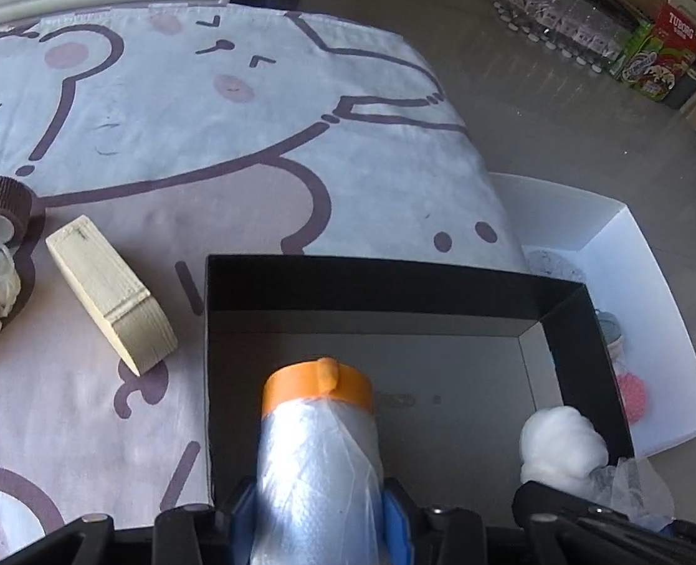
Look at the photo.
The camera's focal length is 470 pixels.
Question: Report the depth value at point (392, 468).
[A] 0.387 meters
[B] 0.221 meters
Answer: [B]

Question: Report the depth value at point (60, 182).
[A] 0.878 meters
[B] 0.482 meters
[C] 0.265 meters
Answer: [C]

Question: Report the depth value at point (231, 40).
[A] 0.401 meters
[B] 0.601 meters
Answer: [A]

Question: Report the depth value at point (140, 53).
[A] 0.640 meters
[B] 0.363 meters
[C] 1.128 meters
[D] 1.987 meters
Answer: [B]

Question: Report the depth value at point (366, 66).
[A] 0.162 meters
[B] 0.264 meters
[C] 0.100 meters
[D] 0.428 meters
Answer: [D]

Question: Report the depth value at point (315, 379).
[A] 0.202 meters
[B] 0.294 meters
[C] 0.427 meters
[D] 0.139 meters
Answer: [D]

